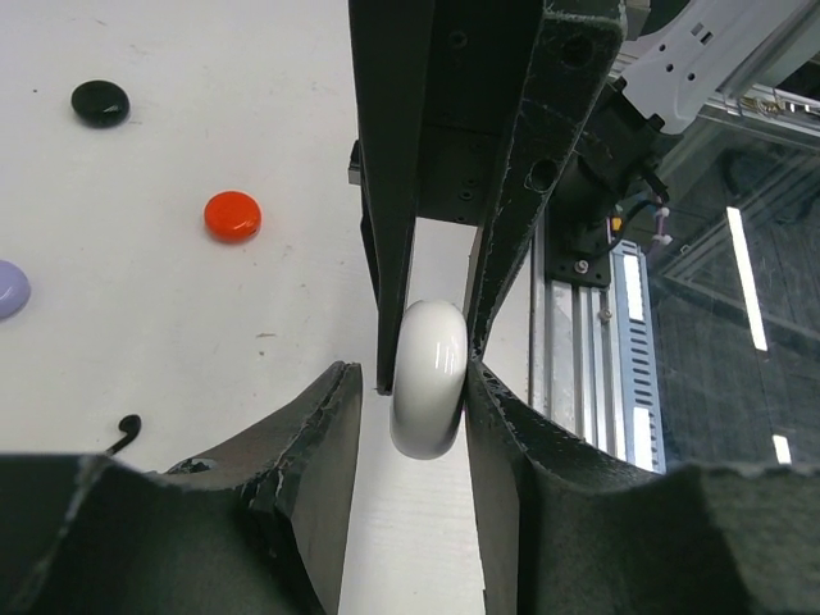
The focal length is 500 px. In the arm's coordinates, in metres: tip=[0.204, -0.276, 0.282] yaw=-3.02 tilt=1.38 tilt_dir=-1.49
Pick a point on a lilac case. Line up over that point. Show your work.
Lilac case: pixel (7, 288)
Spot straight below the gripper: (410, 373)
Gap right in the picture ≈ -0.273 m
Gap up in the picture ≈ 0.138 m
Picture right, in the arm's axes = (cos(yaw), sin(yaw)) = (cos(-3.02), sin(-3.02)) = (-0.993, -0.121)
Picture up, in the arm's axes = (-sin(yaw), cos(yaw)) = (0.121, -0.993)
Move = gap right × picture right + gap up × picture up = -0.273 × (-0.993, -0.121) + 0.138 × (0.121, -0.993) = (0.288, -0.104) m
Goal = tip + move = (0.204, -0.276) + (0.288, -0.104) = (0.492, -0.380) m
Distance to move = √(0.288² + (-0.104)²) = 0.306 m
Lined up already (within 0.02 m)? 0.306 ≥ 0.02, so no
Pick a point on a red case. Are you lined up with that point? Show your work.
Red case: pixel (233, 215)
Spot straight below the gripper: (410, 373)
Gap right in the picture ≈ -0.122 m
Gap up in the picture ≈ 0.232 m
Picture right, in the arm's axes = (cos(yaw), sin(yaw)) = (cos(-3.02), sin(-3.02)) = (-0.993, -0.121)
Picture up, in the arm's axes = (-sin(yaw), cos(yaw)) = (0.121, -0.993)
Move = gap right × picture right + gap up × picture up = -0.122 × (-0.993, -0.121) + 0.232 × (0.121, -0.993) = (0.149, -0.216) m
Goal = tip + move = (0.204, -0.276) + (0.149, -0.216) = (0.353, -0.492) m
Distance to move = √(0.149² + (-0.216)²) = 0.262 m
Lined up (within 0.02 m)? 0.262 ≥ 0.02, so no
